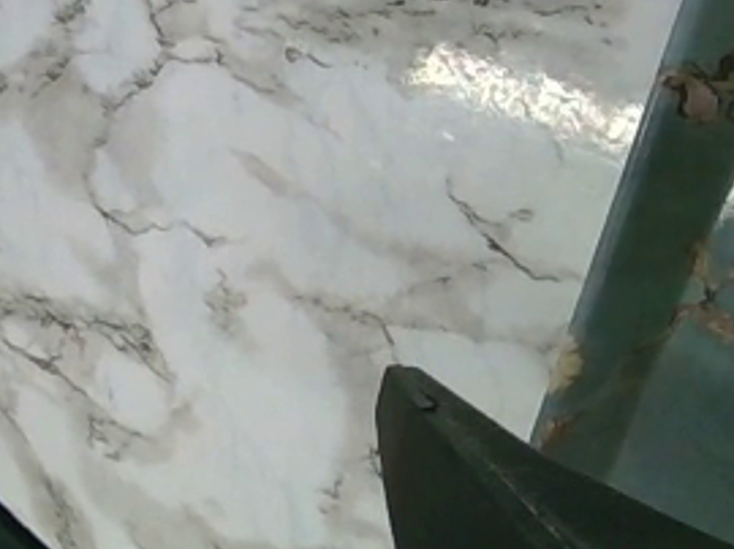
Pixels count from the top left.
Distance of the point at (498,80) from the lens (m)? 0.216 m
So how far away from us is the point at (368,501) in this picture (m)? 0.273 m
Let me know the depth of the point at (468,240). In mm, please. 232 mm
